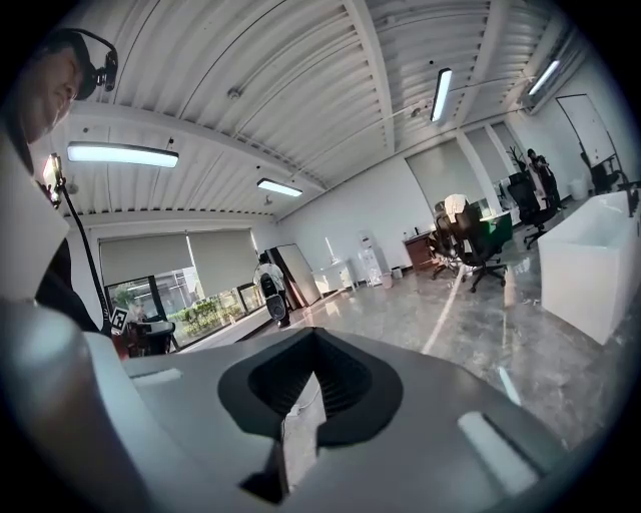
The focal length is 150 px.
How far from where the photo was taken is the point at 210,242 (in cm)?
317.4

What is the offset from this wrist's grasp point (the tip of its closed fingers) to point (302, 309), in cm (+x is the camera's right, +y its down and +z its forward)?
(-29.4, 144.1, 377.3)

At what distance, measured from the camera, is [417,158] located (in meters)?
3.014

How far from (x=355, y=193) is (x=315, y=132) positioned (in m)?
2.094

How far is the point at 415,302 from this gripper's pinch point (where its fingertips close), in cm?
242.5

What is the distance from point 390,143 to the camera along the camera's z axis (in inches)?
107.69

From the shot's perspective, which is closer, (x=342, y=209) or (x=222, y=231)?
(x=222, y=231)

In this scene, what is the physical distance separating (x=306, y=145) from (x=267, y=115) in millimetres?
971

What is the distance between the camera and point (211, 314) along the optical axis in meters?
2.780

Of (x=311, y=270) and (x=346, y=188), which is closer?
(x=346, y=188)

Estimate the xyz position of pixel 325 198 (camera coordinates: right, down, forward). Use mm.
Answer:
(314, -1590, 4275)

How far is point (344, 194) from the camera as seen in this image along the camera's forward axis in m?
3.990

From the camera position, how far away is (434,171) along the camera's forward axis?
9.460ft

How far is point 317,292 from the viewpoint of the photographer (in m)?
4.449

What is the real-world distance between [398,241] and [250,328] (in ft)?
13.352

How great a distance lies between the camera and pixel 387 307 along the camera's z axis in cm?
217.7

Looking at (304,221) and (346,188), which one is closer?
(346,188)

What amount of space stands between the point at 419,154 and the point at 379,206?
1761 millimetres

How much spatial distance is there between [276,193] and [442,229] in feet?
11.831

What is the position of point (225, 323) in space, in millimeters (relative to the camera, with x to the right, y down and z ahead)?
(-2001, 1589, 2964)

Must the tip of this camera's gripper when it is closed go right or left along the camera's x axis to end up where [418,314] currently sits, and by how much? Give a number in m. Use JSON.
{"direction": "right", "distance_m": 1.310}

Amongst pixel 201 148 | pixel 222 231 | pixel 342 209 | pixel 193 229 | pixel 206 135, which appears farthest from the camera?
pixel 342 209

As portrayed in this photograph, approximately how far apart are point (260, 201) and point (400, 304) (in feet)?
12.583

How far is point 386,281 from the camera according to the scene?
2.945 m

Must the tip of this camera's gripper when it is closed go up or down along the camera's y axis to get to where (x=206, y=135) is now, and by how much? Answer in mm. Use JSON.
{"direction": "up", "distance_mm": 1392}

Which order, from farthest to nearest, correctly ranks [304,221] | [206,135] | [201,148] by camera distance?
1. [304,221]
2. [201,148]
3. [206,135]

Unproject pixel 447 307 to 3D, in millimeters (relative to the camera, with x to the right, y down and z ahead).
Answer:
(1593, 648, 1410)
